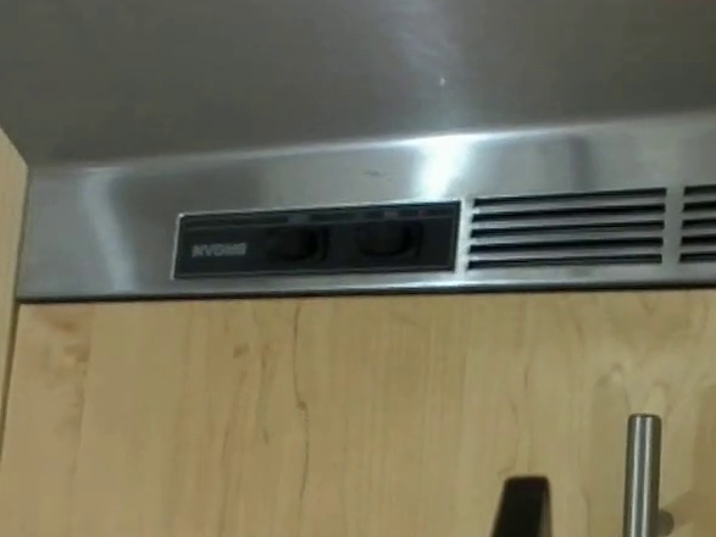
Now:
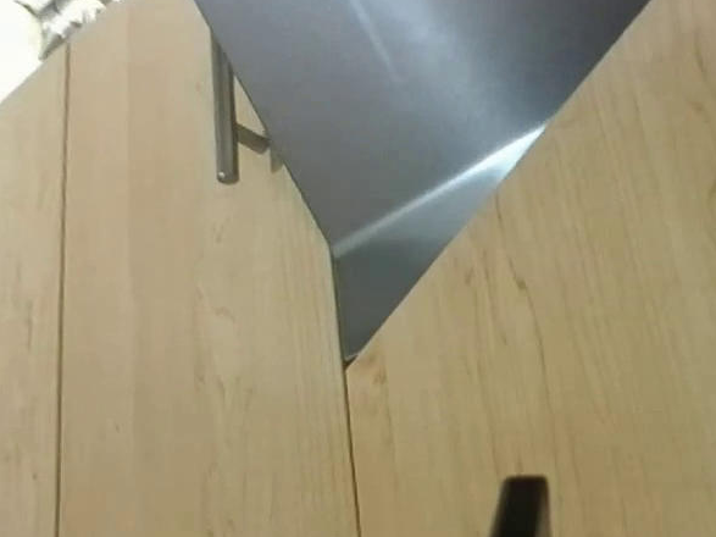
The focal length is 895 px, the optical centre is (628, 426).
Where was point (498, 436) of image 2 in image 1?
[138, 447]
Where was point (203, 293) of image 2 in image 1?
out of view
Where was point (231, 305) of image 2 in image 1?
out of view
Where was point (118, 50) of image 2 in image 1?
out of view
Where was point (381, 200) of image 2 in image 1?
[82, 147]
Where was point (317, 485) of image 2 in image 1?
out of view
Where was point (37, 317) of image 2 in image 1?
out of view
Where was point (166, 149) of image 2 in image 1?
out of view
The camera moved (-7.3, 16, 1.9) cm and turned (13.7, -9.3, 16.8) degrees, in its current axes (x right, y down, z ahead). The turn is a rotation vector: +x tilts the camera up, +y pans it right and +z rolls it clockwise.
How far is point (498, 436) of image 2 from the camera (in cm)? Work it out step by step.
In image 1: (138, 447)
Lens distortion: small
With the camera's turn undone = (138, 447) rotated by (-13.7, 9.3, -16.8) degrees = (349, 774)
Disparity in y = 774 - 436 = 338 px
Pixels from centre = 774 - 426 = 348 px
Depth = (focal length * move down - pixels from centre * move ahead) / disparity = (895 * 16 - 348 * 1.9) / 338 = (14320 - 661.2) / 338 = 13658.8 / 338 = 40.4 cm
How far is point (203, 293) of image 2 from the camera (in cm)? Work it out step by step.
In image 1: out of view, so can't triangulate
Estimated depth ≈ 54.0 cm
